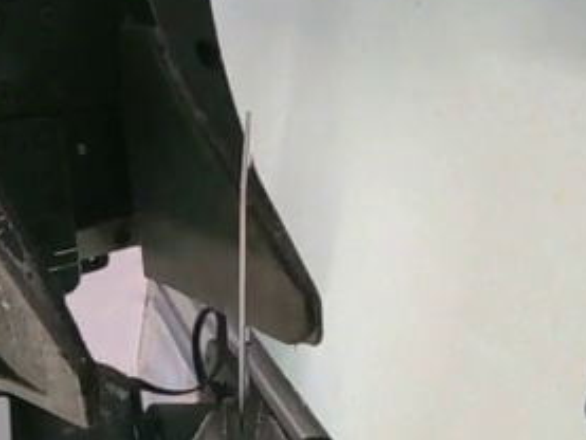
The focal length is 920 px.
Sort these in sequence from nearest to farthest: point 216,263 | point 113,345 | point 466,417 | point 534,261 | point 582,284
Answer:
point 216,263 < point 582,284 < point 534,261 < point 466,417 < point 113,345

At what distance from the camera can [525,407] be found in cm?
32.3

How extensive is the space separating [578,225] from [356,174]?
169 mm

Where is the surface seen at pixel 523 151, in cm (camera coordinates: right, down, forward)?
(8.3, -2.4, 33.9)

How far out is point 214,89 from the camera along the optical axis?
0.228 metres

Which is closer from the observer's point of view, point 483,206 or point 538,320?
point 538,320

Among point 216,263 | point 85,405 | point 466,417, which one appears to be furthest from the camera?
point 466,417

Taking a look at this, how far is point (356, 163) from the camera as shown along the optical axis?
1.522ft

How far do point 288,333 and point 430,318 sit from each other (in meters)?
0.193

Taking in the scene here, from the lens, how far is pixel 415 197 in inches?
16.04

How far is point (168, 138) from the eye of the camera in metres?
0.231

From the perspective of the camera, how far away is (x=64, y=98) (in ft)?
0.779

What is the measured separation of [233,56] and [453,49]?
0.969ft

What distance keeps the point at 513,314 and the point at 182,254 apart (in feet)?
0.492

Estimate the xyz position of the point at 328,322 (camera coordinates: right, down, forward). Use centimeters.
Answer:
(1.9, 5.5, 48.2)

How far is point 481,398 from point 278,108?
27.1 centimetres

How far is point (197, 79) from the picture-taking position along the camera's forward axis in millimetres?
227

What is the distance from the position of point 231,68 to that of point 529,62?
34.6 cm

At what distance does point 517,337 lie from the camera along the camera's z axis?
332mm

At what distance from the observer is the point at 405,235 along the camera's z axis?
41.3 centimetres

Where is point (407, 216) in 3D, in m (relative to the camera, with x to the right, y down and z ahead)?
(0.051, -0.001, 0.414)

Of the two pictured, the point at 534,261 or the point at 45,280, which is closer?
the point at 45,280

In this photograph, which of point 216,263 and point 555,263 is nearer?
point 216,263
